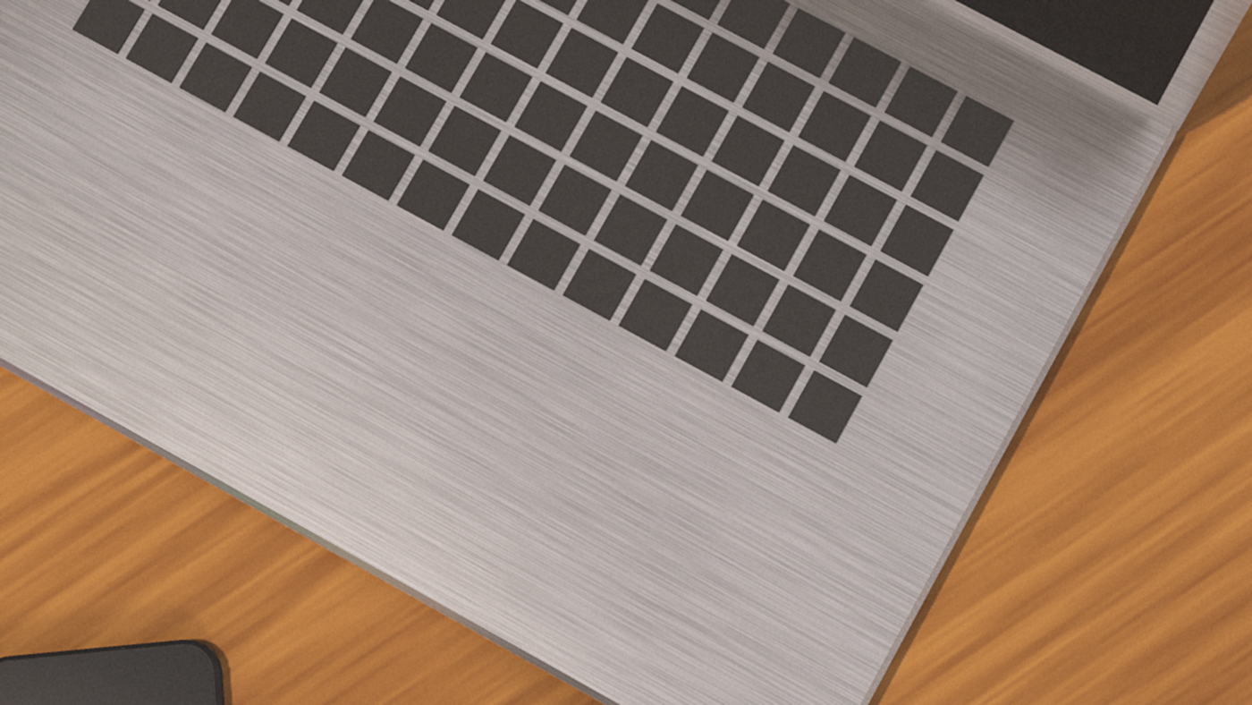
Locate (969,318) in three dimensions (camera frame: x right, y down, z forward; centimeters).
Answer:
(10.1, -1.0, 85.7)

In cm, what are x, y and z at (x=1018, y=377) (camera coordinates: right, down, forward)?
(11.5, 0.7, 85.4)

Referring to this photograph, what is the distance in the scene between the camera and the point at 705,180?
34.13 inches

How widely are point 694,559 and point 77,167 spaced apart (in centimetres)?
22.0

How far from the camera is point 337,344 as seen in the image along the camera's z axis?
86.3cm

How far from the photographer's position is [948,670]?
0.85m

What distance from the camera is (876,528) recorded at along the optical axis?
847 millimetres

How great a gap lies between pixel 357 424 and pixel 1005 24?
0.23 meters

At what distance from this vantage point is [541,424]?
2.808 feet

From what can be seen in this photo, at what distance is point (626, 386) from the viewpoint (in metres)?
0.86

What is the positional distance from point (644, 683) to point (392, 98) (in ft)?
0.63

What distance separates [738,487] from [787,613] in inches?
1.55

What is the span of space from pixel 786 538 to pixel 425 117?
0.545ft

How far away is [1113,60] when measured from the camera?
0.85 metres

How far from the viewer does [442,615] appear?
0.86 metres

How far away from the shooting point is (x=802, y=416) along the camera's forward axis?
85.3cm

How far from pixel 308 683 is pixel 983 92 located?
0.27 m

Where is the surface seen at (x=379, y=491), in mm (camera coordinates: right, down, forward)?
(-72, 41, 854)
